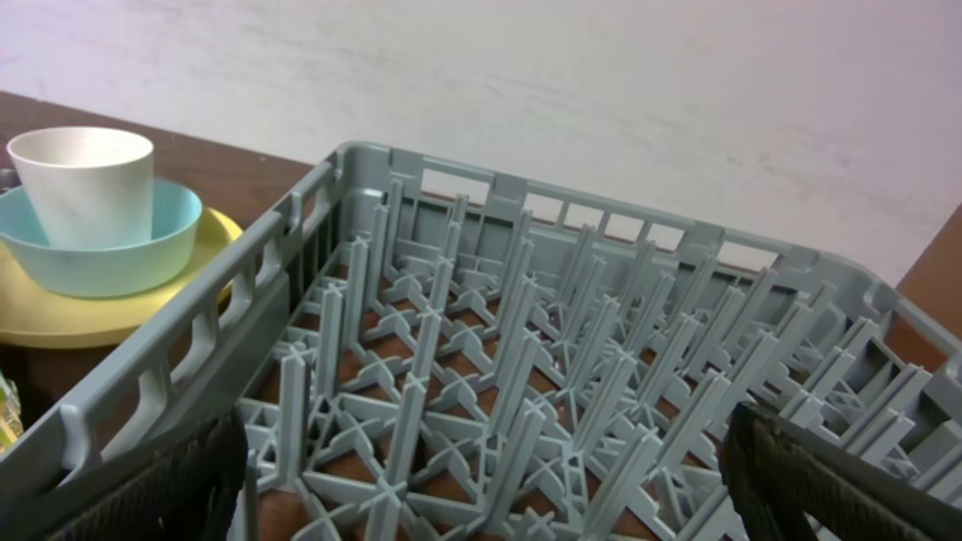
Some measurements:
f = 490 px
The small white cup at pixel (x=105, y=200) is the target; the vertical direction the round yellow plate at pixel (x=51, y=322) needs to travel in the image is up.
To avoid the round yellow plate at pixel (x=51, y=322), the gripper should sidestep right.
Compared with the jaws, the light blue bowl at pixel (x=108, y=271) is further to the left in the image.
